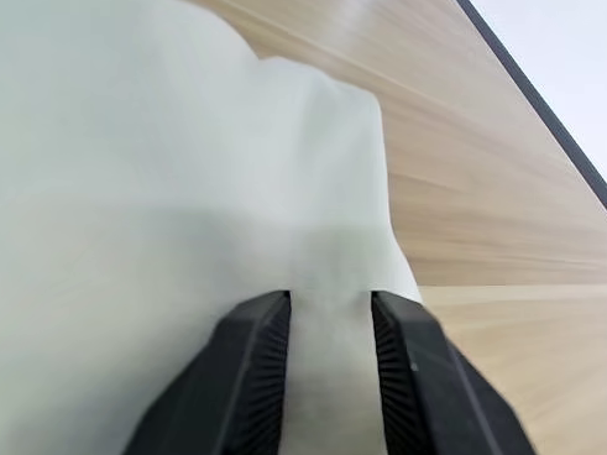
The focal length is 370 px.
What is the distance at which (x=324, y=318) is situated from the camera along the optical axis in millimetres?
104

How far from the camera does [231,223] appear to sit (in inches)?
4.03

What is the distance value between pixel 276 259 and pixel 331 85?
94 mm

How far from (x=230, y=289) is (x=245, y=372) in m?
0.03

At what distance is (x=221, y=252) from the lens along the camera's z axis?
9.8 centimetres

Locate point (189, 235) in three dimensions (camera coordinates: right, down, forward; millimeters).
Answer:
(-29, 2, 95)

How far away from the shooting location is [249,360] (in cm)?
6.5

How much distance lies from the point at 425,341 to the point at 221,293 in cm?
5.0

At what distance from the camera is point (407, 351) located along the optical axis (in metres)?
0.07

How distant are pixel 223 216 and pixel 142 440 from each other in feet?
0.19

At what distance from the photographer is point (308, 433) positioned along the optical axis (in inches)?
3.23

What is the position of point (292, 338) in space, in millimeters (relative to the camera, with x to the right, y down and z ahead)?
(-3, 29, 96)

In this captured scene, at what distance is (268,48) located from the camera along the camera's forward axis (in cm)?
16.9

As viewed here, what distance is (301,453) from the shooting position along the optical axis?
7.8 centimetres

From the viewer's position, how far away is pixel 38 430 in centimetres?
6.9

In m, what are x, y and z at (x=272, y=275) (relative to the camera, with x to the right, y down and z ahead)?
(-0.009, 0.013, 0.103)

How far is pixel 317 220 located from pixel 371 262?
0.02 metres
